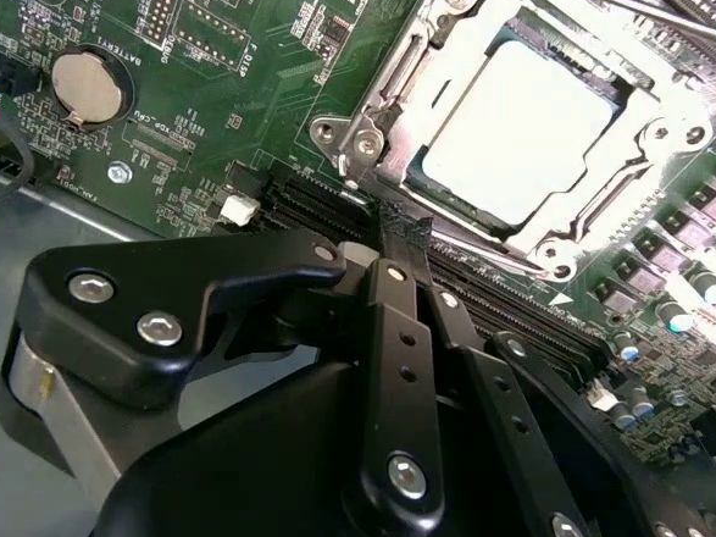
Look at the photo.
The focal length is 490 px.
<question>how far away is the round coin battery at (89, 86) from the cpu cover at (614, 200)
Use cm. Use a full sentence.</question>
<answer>As the crow flies, the cpu cover at (614, 200) to the round coin battery at (89, 86) is 16.1cm.</answer>
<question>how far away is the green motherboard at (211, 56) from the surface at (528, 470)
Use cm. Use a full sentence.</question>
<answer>As the crow flies, the surface at (528, 470) to the green motherboard at (211, 56) is 13.1cm.</answer>
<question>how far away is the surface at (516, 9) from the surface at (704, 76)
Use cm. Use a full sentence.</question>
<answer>As the crow flies, the surface at (704, 76) to the surface at (516, 9) is 5.8cm.</answer>
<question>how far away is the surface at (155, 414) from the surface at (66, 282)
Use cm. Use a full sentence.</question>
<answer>As the crow flies, the surface at (66, 282) to the surface at (155, 414) is 2.4cm.</answer>
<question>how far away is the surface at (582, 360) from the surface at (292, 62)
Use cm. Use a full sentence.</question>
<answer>As the crow flies, the surface at (292, 62) to the surface at (582, 360) is 14.7cm.</answer>
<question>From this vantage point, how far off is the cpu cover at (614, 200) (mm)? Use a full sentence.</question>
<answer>Along the camera's viewing axis, the cpu cover at (614, 200) is 150mm out.</answer>
